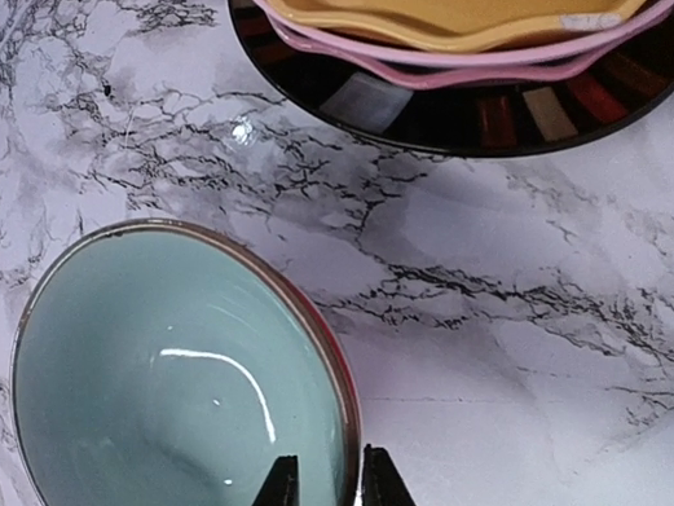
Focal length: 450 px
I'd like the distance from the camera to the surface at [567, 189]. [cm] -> 15.5
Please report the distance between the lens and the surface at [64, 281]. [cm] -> 11.6
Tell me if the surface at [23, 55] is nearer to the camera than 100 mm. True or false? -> False.
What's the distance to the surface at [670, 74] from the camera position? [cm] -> 11.9
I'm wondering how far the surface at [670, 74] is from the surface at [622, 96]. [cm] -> 2.3
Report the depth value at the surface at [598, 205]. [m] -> 0.150
